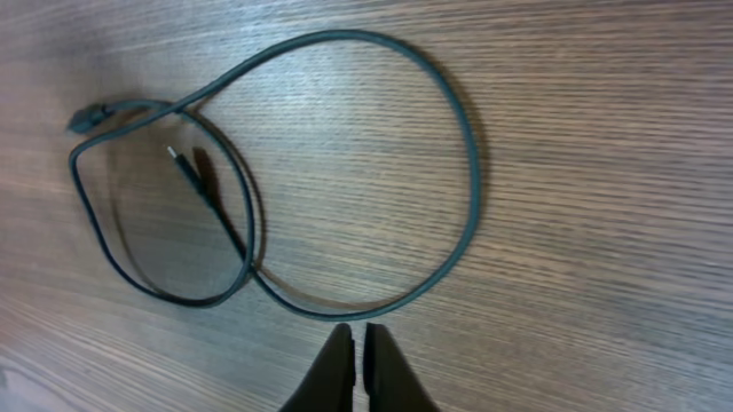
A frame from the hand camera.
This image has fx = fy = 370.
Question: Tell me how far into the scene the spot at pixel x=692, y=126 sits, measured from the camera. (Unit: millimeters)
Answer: About 126 mm.

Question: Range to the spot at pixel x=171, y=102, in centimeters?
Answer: About 21.3 cm.

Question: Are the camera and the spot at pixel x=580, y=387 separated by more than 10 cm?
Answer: Yes.

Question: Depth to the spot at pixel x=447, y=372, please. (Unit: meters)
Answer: About 0.192 m.

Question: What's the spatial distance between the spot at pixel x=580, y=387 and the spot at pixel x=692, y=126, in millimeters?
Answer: About 118 mm.

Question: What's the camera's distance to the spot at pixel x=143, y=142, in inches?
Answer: About 9.1 in.

